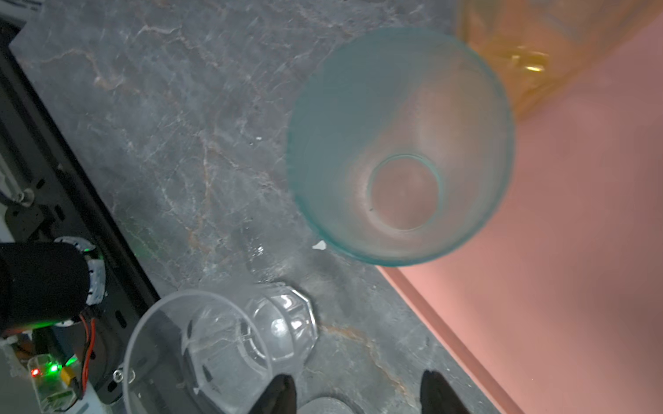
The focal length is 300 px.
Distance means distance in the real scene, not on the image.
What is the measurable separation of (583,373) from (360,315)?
146 mm

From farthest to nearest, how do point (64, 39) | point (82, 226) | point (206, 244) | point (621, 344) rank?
point (64, 39), point (82, 226), point (206, 244), point (621, 344)

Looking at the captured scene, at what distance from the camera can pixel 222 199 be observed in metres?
0.257

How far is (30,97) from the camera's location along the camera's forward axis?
327 mm

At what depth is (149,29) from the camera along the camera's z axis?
295 millimetres

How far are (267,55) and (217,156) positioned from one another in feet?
0.295

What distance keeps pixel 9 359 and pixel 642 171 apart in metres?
0.533

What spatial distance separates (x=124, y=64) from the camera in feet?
0.983

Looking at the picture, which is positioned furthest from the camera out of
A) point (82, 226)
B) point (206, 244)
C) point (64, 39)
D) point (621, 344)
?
point (64, 39)

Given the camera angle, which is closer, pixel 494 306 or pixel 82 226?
pixel 494 306

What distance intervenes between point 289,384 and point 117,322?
243mm

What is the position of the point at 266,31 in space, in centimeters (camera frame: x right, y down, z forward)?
(-5.3, -13.7, 26.0)

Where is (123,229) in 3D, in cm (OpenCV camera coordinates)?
(-18.5, 2.0, 28.3)

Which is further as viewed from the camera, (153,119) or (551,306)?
(153,119)

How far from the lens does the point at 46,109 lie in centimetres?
33.0

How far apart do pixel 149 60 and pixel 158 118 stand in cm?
5.3

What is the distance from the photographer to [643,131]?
172mm

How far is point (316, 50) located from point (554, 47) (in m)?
0.172

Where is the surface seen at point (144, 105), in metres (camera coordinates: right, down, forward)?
(-0.168, -0.086, 0.289)

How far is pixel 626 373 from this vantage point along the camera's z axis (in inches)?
6.42

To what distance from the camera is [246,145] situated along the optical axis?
0.837ft

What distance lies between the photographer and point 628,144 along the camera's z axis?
174mm
